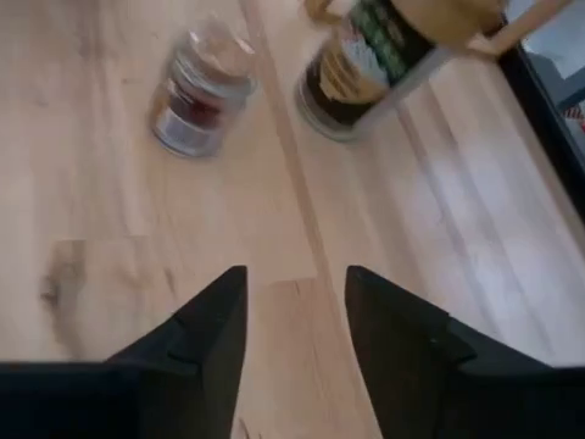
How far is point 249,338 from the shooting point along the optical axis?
18.2 centimetres

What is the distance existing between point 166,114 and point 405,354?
15.3 cm

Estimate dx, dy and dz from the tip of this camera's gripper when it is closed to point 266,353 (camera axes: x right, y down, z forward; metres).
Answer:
(-0.015, 0.043, 0.074)

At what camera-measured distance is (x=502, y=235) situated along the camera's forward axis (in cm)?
32.4

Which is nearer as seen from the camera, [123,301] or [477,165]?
[123,301]

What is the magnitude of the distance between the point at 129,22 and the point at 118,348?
17.5cm

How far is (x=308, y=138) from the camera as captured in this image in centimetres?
25.4

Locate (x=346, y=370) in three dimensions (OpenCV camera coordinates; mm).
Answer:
(27, 76, 203)

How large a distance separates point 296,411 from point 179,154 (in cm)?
13.6

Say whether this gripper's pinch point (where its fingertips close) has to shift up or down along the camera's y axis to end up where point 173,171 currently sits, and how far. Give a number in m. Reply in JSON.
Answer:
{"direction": "up", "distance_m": 0.042}

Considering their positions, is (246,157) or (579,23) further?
(579,23)

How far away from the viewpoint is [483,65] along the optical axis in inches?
17.11

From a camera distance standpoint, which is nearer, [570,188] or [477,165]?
[477,165]

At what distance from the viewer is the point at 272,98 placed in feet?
0.82

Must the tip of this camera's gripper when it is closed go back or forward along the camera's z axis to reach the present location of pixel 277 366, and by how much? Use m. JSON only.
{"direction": "forward", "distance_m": 0.074}

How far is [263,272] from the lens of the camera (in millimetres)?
199

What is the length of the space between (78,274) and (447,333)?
0.462 ft

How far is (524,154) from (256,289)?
33.1 cm

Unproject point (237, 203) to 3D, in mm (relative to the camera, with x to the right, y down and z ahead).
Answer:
(-29, -9, 207)

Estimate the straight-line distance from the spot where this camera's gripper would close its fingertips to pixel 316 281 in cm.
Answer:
10.6

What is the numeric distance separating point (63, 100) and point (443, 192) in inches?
10.06

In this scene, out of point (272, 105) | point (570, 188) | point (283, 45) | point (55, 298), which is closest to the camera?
point (55, 298)

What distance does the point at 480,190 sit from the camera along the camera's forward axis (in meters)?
0.33

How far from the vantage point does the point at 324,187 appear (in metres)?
0.24

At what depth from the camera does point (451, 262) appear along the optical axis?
27.8 centimetres

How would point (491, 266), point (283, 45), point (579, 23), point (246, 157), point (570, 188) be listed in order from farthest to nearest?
point (579, 23) > point (570, 188) > point (491, 266) > point (283, 45) > point (246, 157)

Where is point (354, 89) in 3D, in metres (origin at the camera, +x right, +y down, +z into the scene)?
(0.034, -0.073, 0.227)
